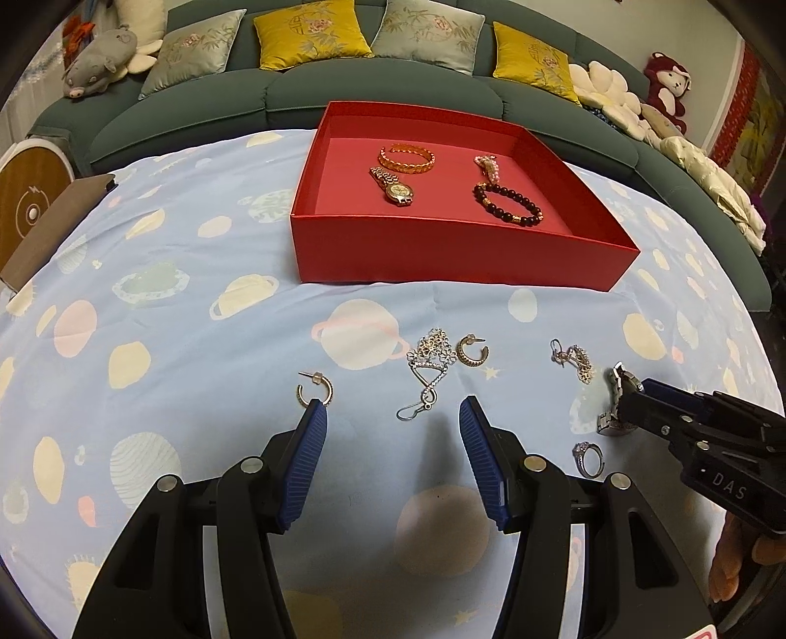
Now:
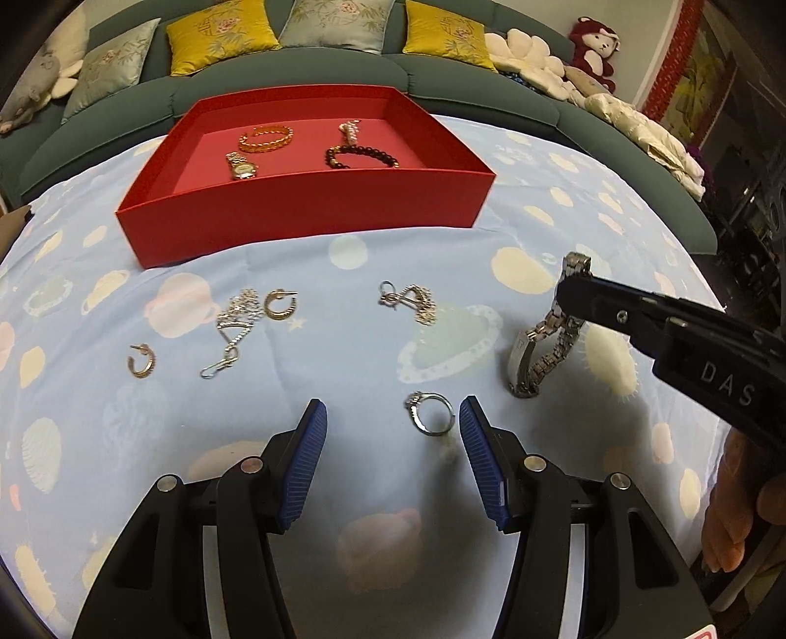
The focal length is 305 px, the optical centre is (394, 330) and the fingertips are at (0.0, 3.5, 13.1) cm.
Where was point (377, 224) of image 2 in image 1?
[539, 280]
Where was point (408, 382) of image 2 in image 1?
[576, 433]
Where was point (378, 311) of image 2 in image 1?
[552, 367]
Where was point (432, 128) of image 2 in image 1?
[572, 184]
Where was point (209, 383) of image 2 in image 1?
[406, 425]
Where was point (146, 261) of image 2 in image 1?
[307, 274]
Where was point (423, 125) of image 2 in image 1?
[561, 177]
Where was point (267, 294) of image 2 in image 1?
[460, 339]
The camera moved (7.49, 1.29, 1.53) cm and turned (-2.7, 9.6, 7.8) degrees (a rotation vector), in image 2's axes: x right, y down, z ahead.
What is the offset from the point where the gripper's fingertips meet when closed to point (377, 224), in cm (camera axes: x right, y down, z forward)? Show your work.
Same point in image 1: (539, 280)
Lens distortion: too large to triangulate
Depth ≈ 18.5 cm
Right of the camera ≈ -1.1 cm
Down from the camera ≈ -6.7 cm
Offset = (right, down, depth) - fingertips = (-1.1, -6.7, 18.5) - (0.0, 3.5, 13.1) = (-1.1, -10.2, 5.4) cm
If I closed now, would that point be between the fingertips? no
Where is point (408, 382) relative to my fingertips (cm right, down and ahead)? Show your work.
Same point in image 1: (576, 433)
Lens distortion: too large to triangulate
Depth ≈ 14.2 cm
Right of the camera = (x - centre x) · depth / focal length = (408 - 394) · 14.2 / 305 = 0.7 cm
Down from the camera = (y - centre y) · depth / focal length = (382 - 330) · 14.2 / 305 = 2.4 cm
Offset = (right, down, depth) - fingertips = (0.7, 2.4, 14.2) - (0.0, 3.5, 13.1) = (0.7, -1.1, 1.1) cm
If I closed now, would that point be between the fingertips? maybe
